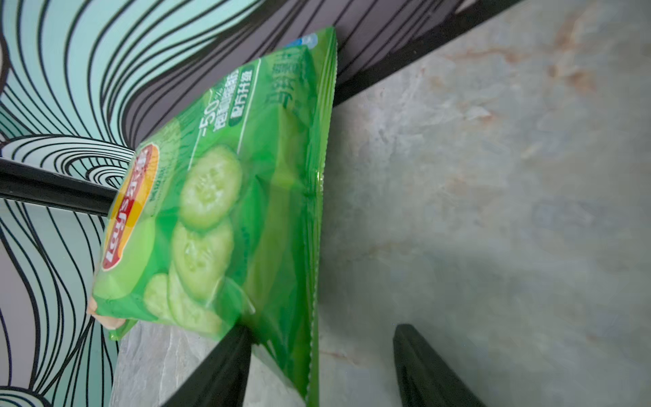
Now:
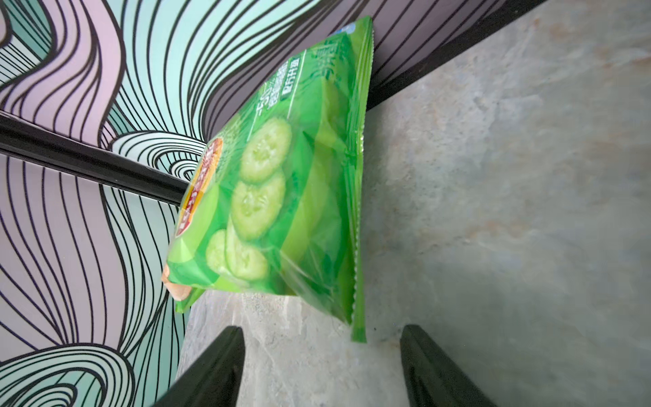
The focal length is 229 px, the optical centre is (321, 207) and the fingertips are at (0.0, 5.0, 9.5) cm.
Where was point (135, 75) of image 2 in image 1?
[25, 76]
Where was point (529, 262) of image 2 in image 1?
[412, 275]
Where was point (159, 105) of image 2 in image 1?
[64, 109]
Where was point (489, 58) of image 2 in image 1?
[391, 95]
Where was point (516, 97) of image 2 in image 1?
[407, 134]
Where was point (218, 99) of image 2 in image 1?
[139, 105]
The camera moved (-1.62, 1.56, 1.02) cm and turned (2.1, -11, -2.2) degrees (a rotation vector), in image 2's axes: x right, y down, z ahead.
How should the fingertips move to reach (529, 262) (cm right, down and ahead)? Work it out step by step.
Same point in image 1: (412, 275)
Lens distortion: small
With the camera's turn undone = (412, 275) rotated by (-2.1, 11, 2.2) degrees = (466, 297)
Disparity in x = 466 - 529 = -63 px
Pixels from centre = 466 - 321 = 145 px
Depth = (focal length * move right - pixels from centre * move ahead) / disparity = (229 * (-1.62) - 145 * 1.02) / (-63) = (-370.98 - 147.9) / (-63) = -518.88 / (-63) = 8.2 cm
Right of the camera: about 7.5 cm
Down from the camera: about 1.8 cm
From the fingertips = (right, down, depth) - fingertips = (7.5, 1.8, 8.2) - (0.0, 5.0, 9.5) = (7.5, -3.2, -1.3) cm
Between the fingers? no
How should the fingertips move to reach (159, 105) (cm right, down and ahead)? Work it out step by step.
Same point in image 1: (64, 109)
Lens distortion: small, but non-square pixels can throw off triangulation
Depth by eye: about 23.6 cm
Right of the camera: about -16.7 cm
Down from the camera: about -9.8 cm
From the fingertips = (right, down, depth) - fingertips = (-16.7, -9.8, 23.6) - (0.0, 5.0, 9.5) = (-16.7, -14.8, 14.1) cm
Between the fingers? no
